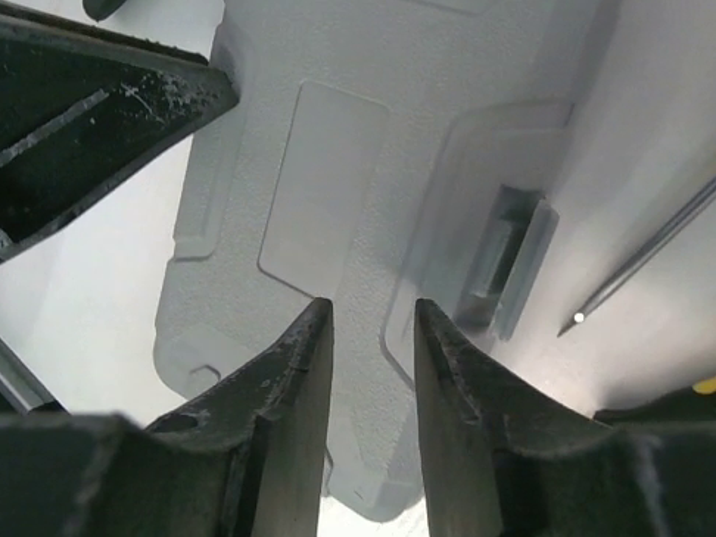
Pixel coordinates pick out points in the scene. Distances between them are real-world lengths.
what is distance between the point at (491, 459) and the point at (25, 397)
37.3 centimeters
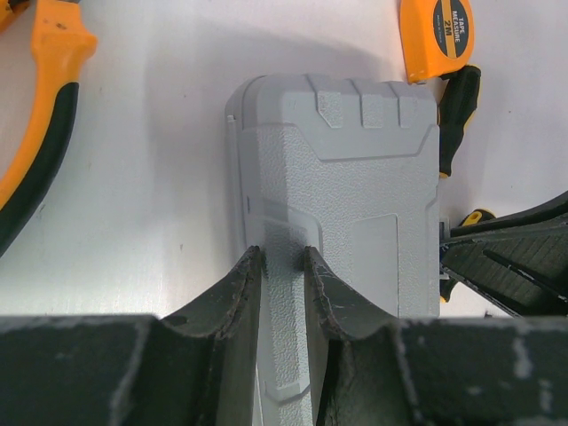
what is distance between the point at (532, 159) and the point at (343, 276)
30.5 centimeters
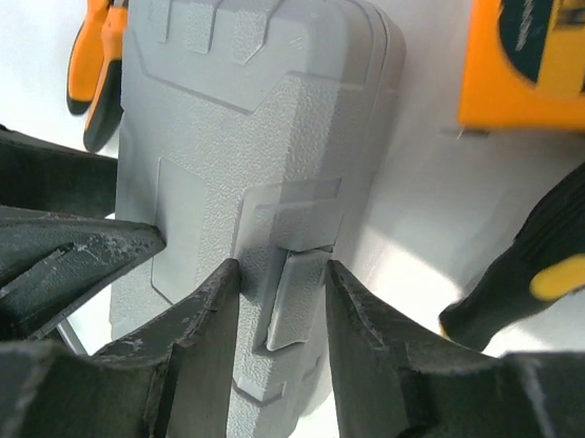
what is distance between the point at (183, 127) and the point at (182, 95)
1.2 centimeters
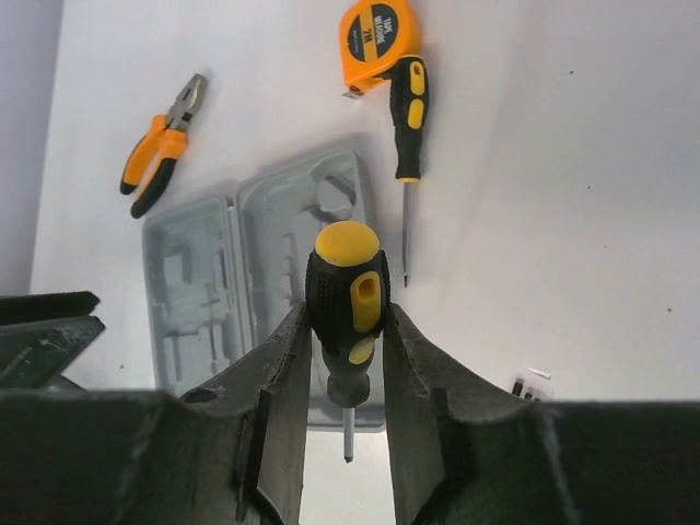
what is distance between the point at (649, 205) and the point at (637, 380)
9.6 centimeters
